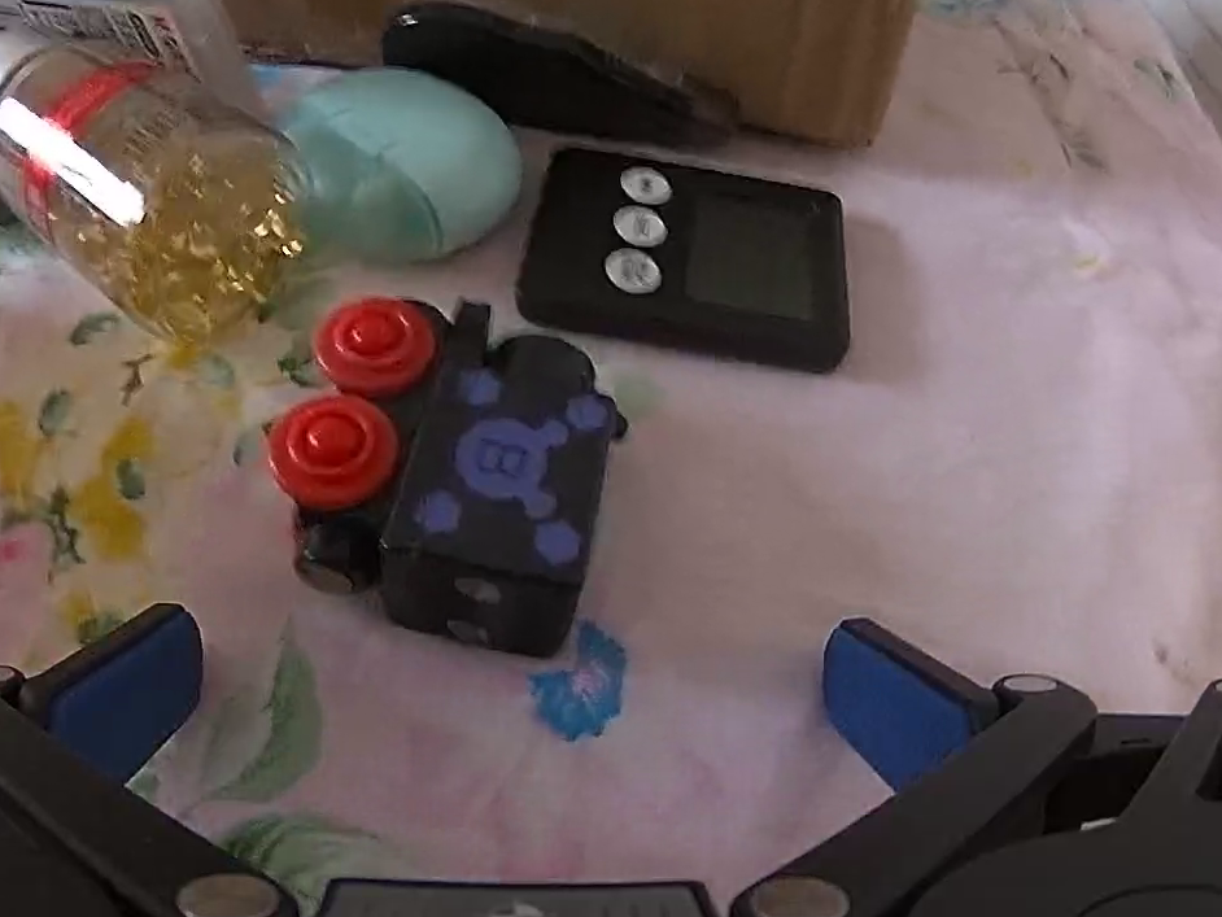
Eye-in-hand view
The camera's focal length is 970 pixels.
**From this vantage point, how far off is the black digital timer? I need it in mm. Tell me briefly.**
Roughly 199 mm from the viewpoint.

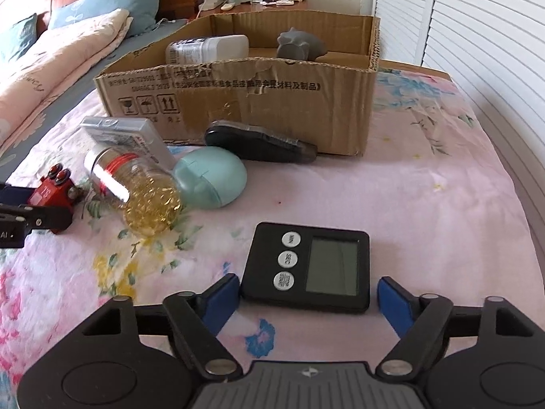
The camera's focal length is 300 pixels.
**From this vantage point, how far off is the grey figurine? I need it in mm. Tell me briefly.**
Roughly 283 mm from the viewpoint.

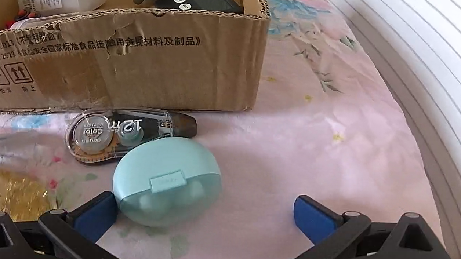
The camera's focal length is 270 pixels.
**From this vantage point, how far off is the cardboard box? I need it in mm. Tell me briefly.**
Roughly 145 mm from the viewpoint.

